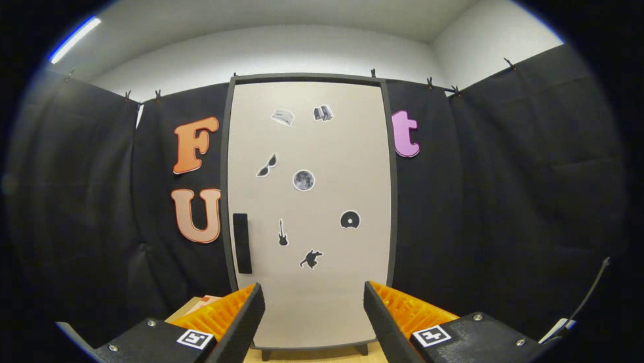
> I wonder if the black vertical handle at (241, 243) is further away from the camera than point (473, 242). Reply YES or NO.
NO
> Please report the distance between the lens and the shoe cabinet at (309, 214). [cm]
Around 41.2 centimeters
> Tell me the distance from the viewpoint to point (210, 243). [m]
Around 0.913 meters
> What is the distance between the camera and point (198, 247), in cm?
Around 90.4 centimeters
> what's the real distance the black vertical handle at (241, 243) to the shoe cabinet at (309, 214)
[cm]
Around 14.8 centimeters
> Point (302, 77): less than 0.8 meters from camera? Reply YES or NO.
YES
